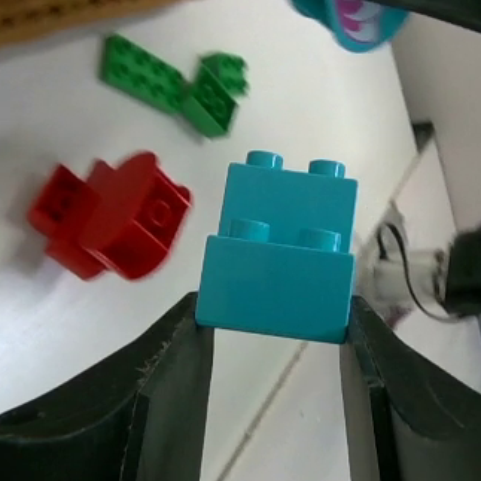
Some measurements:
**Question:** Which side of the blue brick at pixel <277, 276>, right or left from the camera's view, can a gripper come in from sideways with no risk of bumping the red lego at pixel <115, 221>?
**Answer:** right

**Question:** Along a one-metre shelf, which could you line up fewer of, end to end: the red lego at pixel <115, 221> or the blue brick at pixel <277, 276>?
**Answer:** the red lego

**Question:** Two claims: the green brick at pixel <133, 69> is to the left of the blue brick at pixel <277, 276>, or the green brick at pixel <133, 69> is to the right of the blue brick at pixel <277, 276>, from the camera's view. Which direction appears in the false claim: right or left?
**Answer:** right

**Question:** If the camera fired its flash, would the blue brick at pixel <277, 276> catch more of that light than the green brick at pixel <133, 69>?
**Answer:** yes

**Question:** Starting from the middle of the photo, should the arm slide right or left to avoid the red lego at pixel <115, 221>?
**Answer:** right

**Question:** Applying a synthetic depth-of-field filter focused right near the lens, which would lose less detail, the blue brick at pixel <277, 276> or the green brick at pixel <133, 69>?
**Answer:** the blue brick

